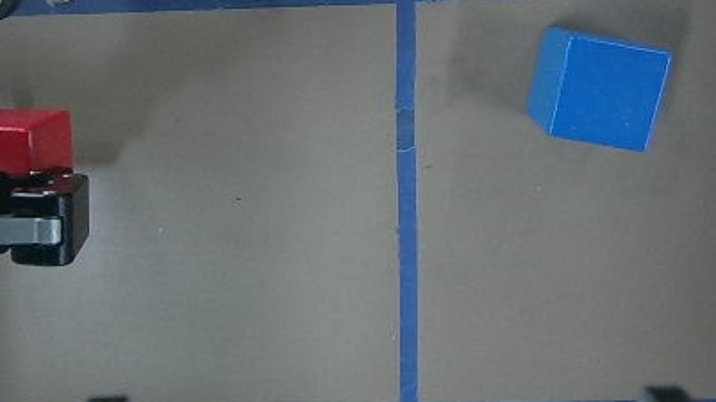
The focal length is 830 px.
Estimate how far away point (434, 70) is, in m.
0.442
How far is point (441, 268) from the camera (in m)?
0.462
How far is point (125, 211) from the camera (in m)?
0.461
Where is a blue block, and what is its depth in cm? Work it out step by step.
Pixel: (597, 84)
Edge pixels: (534, 76), (660, 103)
Size in pixels = √((660 − 534)² + (103 − 76)²) = 129 px
True size ≈ 6.2 cm
Depth = focal length × true size ÷ size in pixels = 830 × 6.2 ÷ 129 = 39.9 cm
